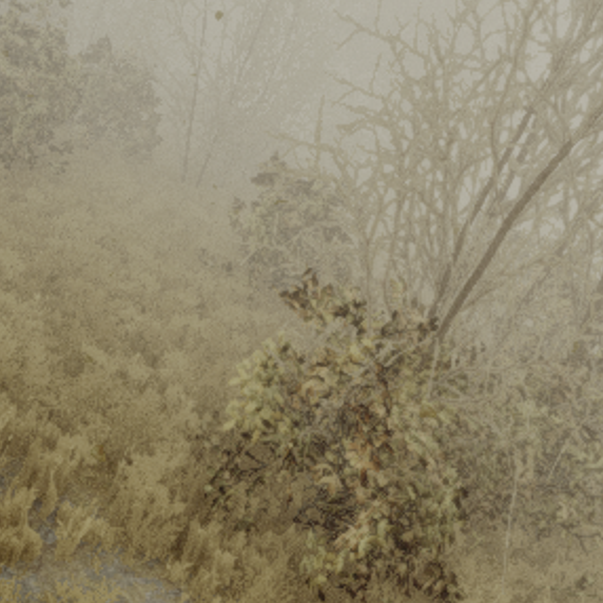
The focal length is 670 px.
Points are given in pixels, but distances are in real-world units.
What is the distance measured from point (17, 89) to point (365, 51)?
2459 centimetres

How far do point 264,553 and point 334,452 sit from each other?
1102mm

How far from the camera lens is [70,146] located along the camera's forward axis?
15755 mm

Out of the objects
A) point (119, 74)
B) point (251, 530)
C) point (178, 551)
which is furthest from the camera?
point (119, 74)

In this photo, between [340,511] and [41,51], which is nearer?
[340,511]

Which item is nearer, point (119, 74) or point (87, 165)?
point (87, 165)

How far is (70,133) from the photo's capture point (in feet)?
59.9

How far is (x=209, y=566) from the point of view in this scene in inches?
249

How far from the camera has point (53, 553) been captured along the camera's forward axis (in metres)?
5.87

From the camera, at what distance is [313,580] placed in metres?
6.20

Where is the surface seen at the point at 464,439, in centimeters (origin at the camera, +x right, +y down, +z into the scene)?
(216, 171, 941)

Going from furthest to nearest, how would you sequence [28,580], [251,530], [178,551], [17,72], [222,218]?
[222,218]
[17,72]
[251,530]
[178,551]
[28,580]

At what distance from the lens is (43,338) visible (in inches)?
331

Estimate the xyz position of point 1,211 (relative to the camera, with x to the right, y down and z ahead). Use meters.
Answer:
(-5.21, -1.63, 11.66)

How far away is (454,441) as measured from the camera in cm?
833

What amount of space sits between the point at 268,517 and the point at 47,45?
11534 millimetres

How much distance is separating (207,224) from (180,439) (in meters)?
8.06

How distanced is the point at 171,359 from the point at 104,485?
231 centimetres

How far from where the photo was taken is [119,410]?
278 inches

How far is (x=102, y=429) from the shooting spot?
7.07 metres

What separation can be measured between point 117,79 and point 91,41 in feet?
32.6

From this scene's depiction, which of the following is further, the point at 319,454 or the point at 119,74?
the point at 119,74

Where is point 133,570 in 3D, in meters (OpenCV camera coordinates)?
(-1.38, 2.12, 6.10)
